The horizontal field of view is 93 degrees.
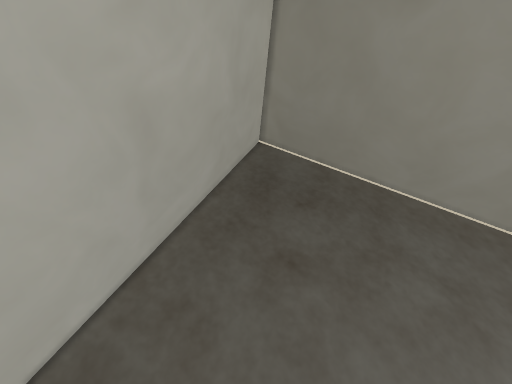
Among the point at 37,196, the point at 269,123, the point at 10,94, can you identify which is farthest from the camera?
the point at 269,123

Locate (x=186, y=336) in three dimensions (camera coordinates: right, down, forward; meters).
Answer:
(-0.292, 0.608, 1.030)

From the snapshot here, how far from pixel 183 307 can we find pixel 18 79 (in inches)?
38.50

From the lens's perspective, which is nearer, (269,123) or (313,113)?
(313,113)

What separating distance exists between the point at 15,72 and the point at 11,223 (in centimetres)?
37.9

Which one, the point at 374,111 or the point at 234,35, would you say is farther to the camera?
the point at 374,111

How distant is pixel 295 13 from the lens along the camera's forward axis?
55.22 inches

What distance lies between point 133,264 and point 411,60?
175.5 centimetres

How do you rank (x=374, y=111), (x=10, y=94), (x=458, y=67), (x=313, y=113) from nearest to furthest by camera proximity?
(x=10, y=94) < (x=458, y=67) < (x=374, y=111) < (x=313, y=113)

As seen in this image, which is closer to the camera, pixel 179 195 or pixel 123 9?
pixel 123 9

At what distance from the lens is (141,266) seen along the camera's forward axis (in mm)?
1228

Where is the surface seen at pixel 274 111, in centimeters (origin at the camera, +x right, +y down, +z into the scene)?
(14.0, -60.9, 185.3)

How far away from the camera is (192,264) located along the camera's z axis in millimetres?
1257

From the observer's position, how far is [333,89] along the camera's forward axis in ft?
5.114

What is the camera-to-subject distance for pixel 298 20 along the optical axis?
1.417 metres

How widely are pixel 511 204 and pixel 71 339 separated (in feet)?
7.891

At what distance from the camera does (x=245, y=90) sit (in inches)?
59.55

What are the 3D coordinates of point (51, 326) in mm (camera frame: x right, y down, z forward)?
(-741, 488, 888)

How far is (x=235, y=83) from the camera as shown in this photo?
1.375 metres

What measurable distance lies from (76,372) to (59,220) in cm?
61.4

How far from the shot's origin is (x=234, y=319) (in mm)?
1091

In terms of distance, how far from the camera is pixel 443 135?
56.30 inches

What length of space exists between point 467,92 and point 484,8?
36.0 cm
